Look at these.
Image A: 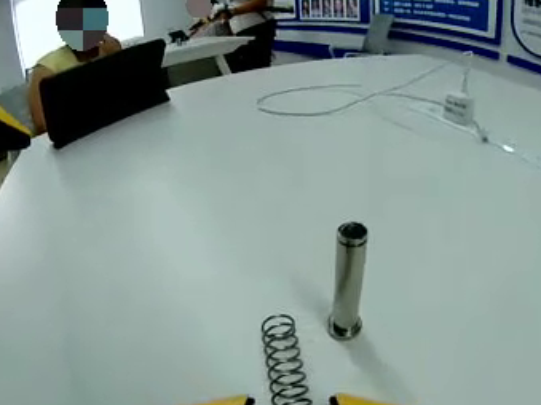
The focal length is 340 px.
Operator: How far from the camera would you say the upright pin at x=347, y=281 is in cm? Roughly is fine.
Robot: 13cm
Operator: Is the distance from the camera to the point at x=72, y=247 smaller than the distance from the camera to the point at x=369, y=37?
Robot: yes
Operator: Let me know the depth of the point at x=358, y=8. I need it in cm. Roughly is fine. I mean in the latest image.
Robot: 262cm
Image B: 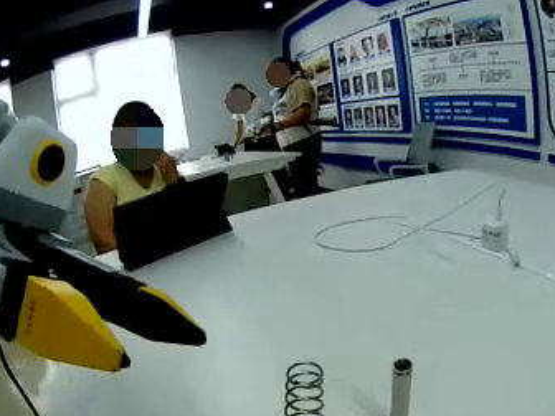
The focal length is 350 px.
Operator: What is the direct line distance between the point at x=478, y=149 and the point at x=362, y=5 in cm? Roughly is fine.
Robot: 186cm
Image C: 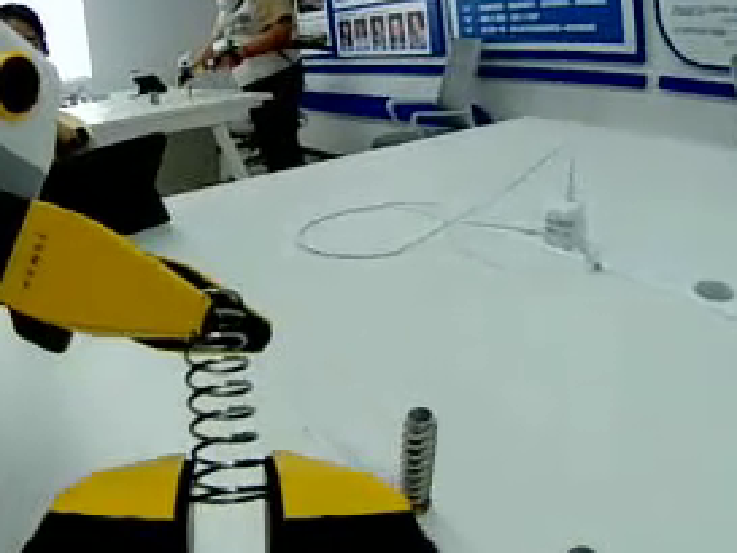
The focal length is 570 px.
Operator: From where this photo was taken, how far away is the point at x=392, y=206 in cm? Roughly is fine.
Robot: 71cm
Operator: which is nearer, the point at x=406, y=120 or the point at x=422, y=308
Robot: the point at x=422, y=308
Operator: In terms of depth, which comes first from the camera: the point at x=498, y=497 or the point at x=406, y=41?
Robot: the point at x=498, y=497
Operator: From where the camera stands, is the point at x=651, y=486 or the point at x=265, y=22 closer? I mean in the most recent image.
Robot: the point at x=651, y=486
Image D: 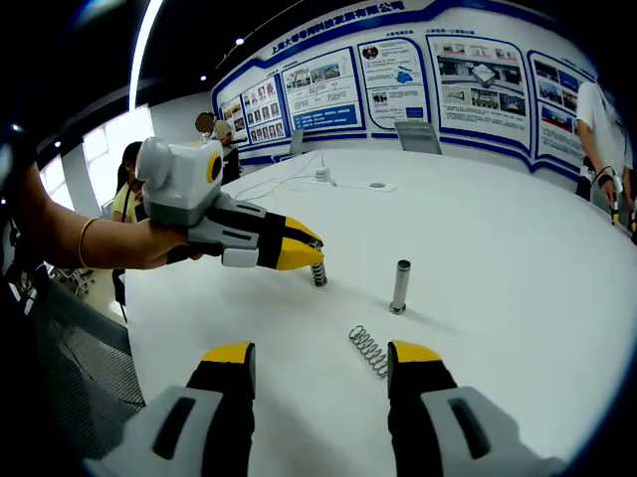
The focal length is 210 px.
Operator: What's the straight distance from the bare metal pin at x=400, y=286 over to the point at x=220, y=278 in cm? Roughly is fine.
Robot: 24cm
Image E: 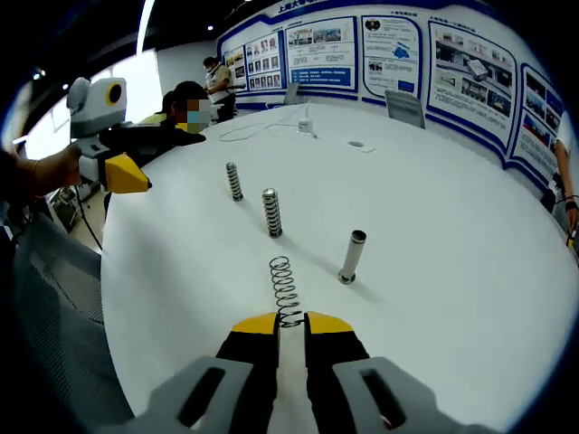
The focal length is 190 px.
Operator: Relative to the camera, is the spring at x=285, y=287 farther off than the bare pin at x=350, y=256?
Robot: yes
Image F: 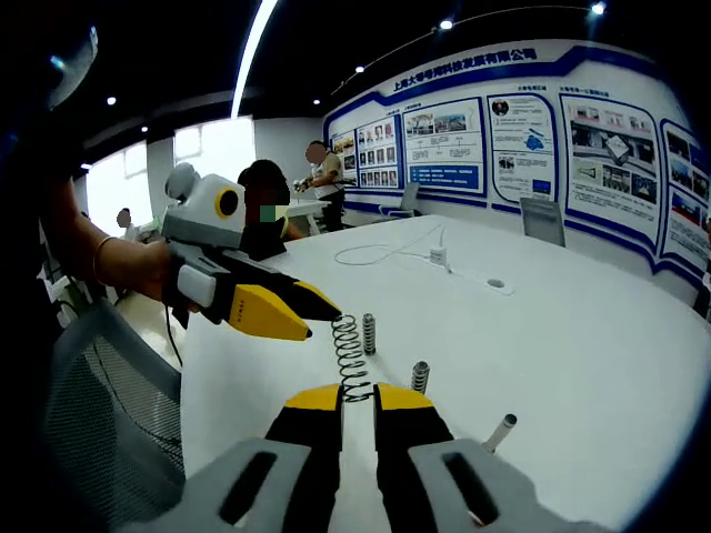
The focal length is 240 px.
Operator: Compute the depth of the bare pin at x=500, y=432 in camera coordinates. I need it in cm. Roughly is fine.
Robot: 13cm
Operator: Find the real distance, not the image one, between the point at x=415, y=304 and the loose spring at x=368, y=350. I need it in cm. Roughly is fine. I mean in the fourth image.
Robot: 7cm
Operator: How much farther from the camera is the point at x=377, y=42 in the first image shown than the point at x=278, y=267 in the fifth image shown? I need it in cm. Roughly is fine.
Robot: 214cm
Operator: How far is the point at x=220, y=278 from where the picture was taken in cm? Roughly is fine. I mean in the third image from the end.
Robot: 28cm
